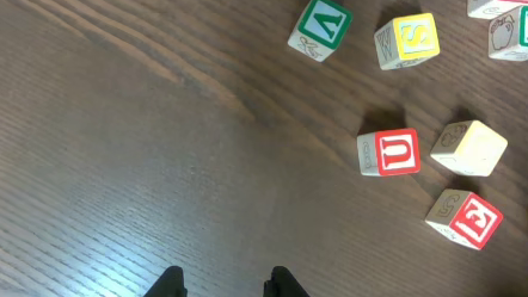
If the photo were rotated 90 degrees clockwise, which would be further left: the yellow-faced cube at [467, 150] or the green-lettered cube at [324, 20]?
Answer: The yellow-faced cube
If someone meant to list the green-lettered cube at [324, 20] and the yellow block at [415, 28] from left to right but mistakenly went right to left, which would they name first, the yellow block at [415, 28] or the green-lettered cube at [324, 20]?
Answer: The yellow block
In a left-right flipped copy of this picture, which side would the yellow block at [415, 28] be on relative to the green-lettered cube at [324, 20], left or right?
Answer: Left
